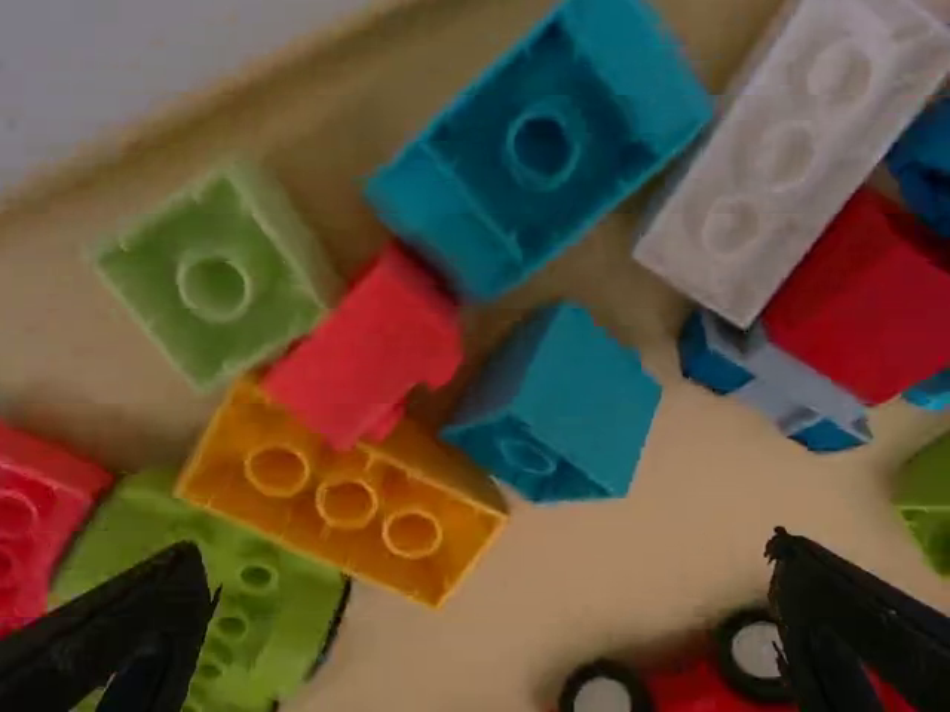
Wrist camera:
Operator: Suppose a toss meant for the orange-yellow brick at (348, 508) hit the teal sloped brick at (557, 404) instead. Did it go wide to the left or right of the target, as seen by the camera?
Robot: right
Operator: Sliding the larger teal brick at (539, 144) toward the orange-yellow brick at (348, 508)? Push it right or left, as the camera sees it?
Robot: left
